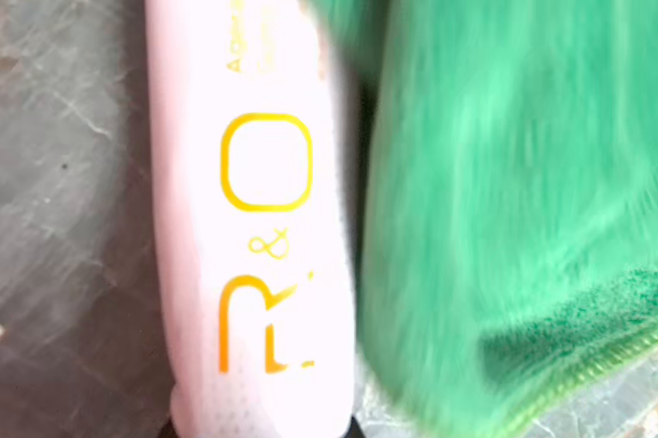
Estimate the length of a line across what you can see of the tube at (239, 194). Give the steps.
Physical size ≈ 3.2 cm
Edge pixels: (153, 198), (350, 190)
Apparent size = √((350 − 153)² + (198 − 190)²) = 197 px
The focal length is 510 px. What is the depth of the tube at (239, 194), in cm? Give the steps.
Depth = focal length × physical size / apparent size = 510 × 3.2 / 197 = 8.3 cm
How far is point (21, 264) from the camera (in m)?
0.09
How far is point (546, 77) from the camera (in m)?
0.09
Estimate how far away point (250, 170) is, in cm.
7.7
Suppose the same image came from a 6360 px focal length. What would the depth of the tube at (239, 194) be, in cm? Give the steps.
Depth = focal length × physical size / apparent size = 6360 × 3.2 / 197 = 103.3 cm
